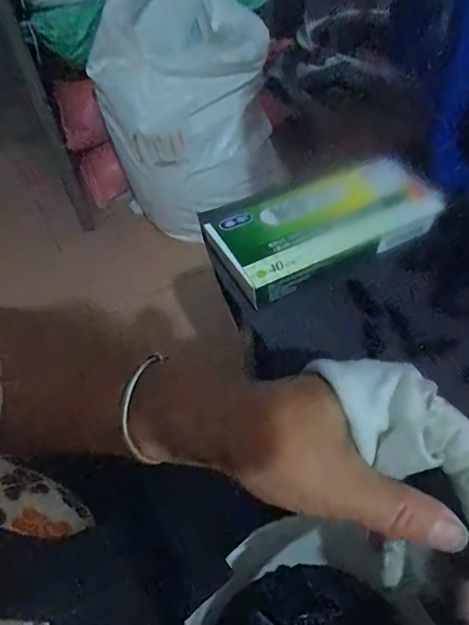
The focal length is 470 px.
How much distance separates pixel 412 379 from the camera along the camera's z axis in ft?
0.65

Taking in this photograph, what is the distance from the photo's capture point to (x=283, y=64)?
1449 millimetres

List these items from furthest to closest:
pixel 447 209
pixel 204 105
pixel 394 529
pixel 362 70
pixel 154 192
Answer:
pixel 362 70
pixel 154 192
pixel 204 105
pixel 447 209
pixel 394 529

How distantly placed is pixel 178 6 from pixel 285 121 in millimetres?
693

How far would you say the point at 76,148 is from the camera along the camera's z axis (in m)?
1.16

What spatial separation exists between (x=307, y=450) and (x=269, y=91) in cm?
154.3

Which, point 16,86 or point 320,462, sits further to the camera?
point 16,86

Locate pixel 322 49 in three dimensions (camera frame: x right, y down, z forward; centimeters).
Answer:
(27.3, -81.9, 144.9)

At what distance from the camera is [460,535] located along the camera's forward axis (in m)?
0.18

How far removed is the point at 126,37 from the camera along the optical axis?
0.94 metres

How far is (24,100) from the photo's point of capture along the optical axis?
102.0 cm

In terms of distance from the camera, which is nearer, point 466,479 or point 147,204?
point 466,479

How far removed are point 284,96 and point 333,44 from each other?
20.8 centimetres

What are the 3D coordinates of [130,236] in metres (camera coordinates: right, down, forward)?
(-0.260, -0.191, 1.169)

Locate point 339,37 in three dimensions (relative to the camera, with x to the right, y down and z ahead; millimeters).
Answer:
(324, -845, 1431)

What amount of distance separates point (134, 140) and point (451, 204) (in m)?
0.84

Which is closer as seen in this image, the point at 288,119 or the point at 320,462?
the point at 320,462

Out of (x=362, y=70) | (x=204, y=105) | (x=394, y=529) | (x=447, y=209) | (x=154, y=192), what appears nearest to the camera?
(x=394, y=529)

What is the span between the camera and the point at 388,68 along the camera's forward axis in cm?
156.0

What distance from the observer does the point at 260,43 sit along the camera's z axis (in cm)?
92.0

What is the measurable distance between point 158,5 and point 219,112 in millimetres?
276

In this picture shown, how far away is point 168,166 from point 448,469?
3.061 ft

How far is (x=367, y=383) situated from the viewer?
200 mm
